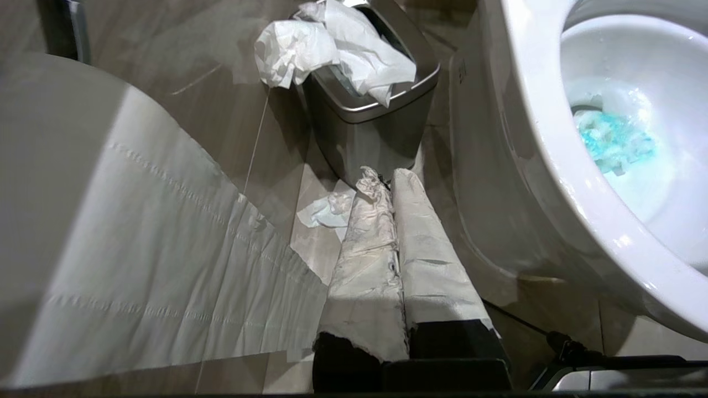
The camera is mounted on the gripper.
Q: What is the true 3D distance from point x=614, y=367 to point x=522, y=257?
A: That's roughly 23.7 centimetres.
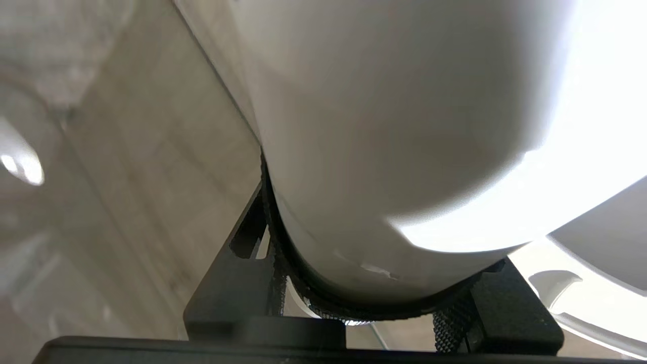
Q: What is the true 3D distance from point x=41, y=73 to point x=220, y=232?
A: That's roughly 35.2 centimetres.
